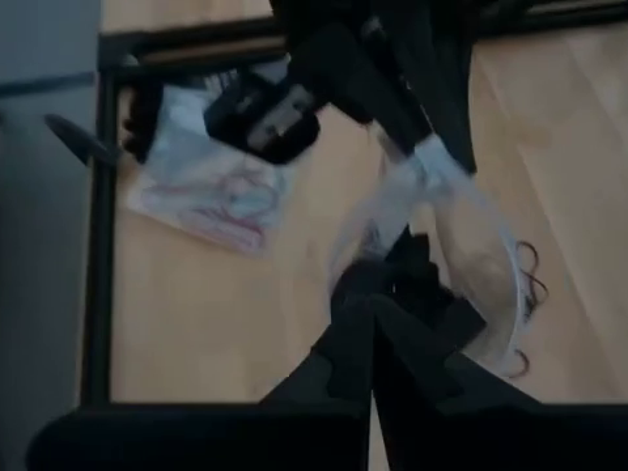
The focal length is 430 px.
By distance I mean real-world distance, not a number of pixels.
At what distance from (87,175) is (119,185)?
3.6 centimetres

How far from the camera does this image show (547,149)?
1.609 feet

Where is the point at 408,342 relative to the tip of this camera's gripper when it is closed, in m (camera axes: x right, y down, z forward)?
(0.002, 0.000, -0.032)

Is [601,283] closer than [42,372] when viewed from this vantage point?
Yes

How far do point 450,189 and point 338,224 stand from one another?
321 millimetres

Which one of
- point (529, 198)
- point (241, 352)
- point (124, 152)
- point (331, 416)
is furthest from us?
point (124, 152)

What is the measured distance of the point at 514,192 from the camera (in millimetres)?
469

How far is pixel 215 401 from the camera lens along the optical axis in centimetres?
41.3

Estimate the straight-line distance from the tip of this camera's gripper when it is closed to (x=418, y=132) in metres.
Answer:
0.072

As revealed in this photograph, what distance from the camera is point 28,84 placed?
5.057ft

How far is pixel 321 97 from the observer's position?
194mm

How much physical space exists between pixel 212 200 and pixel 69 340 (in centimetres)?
87.3

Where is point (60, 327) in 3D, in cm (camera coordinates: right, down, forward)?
(-65.5, 24.0, 111.8)

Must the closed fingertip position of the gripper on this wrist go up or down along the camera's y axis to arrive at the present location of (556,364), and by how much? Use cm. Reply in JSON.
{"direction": "down", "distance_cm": 10.4}

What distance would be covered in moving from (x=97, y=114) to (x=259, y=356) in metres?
0.352

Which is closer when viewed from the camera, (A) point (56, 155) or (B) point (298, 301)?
(B) point (298, 301)

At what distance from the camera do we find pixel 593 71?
1.760ft

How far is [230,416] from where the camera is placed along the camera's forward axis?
1.39 inches

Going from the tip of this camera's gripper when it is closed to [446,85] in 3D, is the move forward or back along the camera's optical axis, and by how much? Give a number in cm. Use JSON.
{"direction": "forward", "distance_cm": 4.2}

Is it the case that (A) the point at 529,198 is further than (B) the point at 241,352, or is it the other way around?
(A) the point at 529,198

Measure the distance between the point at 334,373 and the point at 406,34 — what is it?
12.9 cm

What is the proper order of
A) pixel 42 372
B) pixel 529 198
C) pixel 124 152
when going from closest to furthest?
pixel 529 198
pixel 124 152
pixel 42 372

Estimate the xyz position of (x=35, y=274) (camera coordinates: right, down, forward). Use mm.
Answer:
(-758, 106, 1181)

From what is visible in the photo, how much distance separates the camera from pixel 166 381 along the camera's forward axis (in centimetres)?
40.3

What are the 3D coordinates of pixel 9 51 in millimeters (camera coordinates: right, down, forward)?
(-1130, -684, 1619)

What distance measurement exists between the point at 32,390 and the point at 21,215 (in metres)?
0.515

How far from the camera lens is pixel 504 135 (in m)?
0.501
